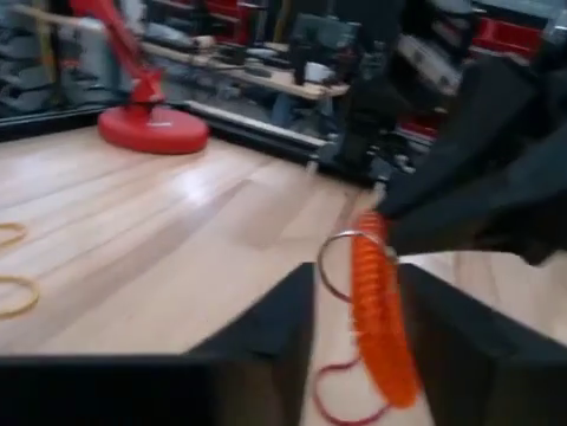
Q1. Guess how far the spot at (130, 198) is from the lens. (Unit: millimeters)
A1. The spot at (130, 198) sits about 411 millimeters away.

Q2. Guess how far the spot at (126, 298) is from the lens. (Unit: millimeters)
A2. The spot at (126, 298) sits about 277 millimeters away.

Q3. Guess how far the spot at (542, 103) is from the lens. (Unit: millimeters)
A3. The spot at (542, 103) sits about 132 millimeters away.

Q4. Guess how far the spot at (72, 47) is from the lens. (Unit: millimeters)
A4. The spot at (72, 47) sits about 2727 millimeters away.

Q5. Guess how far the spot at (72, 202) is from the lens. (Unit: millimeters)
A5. The spot at (72, 202) sits about 380 millimeters away.

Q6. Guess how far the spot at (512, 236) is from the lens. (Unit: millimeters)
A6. The spot at (512, 236) sits about 143 millimeters away.

